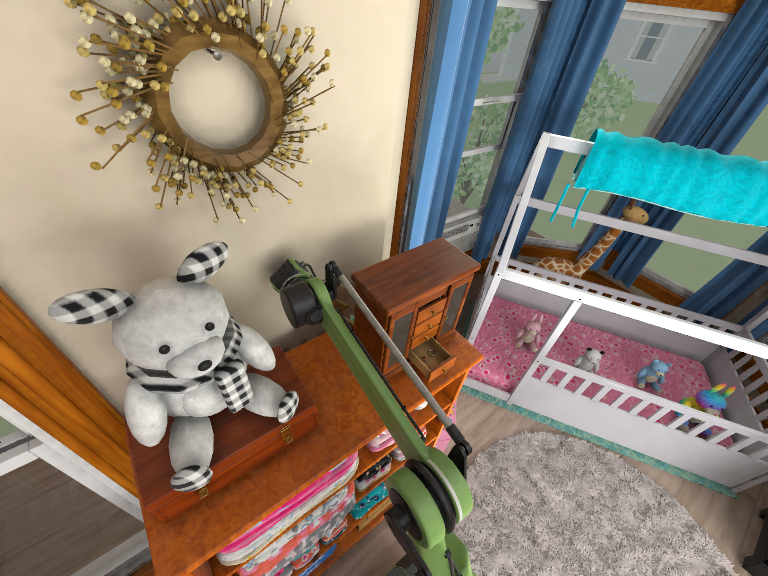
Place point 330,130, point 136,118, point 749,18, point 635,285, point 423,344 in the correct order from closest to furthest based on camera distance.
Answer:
point 136,118 < point 330,130 < point 423,344 < point 749,18 < point 635,285

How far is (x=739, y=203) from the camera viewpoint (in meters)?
1.545

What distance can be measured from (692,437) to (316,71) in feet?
9.013

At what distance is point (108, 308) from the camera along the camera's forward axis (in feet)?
1.507

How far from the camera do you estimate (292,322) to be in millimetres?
761

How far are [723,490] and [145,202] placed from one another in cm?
336.4

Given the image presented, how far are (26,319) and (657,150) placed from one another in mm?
2261

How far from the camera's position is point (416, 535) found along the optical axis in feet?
1.714

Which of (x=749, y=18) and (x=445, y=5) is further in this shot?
(x=749, y=18)

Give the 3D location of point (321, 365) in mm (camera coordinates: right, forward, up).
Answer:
(-178, 947, -221)

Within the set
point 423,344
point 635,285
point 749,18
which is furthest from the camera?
point 635,285

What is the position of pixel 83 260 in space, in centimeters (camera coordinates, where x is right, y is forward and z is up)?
(-53.8, 59.5, 4.9)

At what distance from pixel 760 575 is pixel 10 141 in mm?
3366

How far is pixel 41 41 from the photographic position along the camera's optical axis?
426 mm

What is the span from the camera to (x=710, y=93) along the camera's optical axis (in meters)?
2.256

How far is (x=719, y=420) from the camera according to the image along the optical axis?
6.082 feet

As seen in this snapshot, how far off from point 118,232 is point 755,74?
3474 millimetres

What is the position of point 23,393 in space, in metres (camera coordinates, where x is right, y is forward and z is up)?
(-0.701, 0.646, -0.205)

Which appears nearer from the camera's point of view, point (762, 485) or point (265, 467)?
point (265, 467)

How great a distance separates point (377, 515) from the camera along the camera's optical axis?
1.787m

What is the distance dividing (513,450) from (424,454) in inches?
78.21

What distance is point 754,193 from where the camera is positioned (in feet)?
4.951
